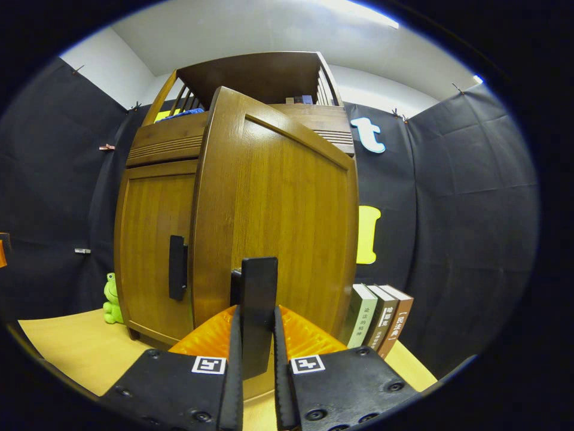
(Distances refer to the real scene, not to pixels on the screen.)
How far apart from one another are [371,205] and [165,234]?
3.004 feet

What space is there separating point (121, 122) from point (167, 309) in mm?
1399

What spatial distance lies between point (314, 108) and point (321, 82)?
38.4cm

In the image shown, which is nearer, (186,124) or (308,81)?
(186,124)

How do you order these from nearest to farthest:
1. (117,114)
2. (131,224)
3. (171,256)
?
(171,256) < (131,224) < (117,114)

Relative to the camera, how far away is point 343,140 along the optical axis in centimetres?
34.6

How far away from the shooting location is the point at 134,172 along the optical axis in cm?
35.8

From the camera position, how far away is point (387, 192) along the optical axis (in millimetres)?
939

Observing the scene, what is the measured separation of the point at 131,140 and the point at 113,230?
632mm

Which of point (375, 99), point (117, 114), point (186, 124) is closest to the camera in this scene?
point (186, 124)

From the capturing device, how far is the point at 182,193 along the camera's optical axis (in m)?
0.352

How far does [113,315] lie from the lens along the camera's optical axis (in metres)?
0.366

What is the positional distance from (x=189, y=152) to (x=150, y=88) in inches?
78.78

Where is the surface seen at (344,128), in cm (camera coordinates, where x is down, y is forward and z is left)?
(-20.4, 35.2, -12.7)

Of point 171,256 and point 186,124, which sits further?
point 186,124

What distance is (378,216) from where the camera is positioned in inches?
36.58

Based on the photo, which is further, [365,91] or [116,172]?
[365,91]

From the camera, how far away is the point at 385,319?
37.4 cm

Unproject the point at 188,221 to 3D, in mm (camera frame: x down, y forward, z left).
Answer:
(12, 347, 196)

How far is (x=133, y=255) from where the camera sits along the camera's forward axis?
334 millimetres

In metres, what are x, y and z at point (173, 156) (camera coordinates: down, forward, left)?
(-0.156, 0.360, 0.251)

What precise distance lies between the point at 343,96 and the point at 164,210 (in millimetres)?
1452

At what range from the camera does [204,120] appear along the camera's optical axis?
0.378 m
